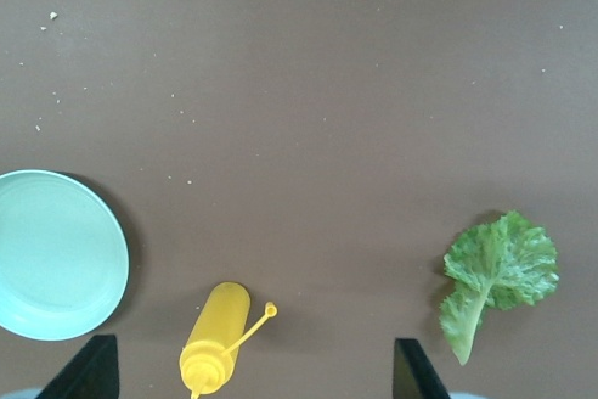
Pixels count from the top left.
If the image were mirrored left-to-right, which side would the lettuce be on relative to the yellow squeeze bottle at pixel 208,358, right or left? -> Left
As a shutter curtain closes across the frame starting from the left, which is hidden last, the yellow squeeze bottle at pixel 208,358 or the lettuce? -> The lettuce
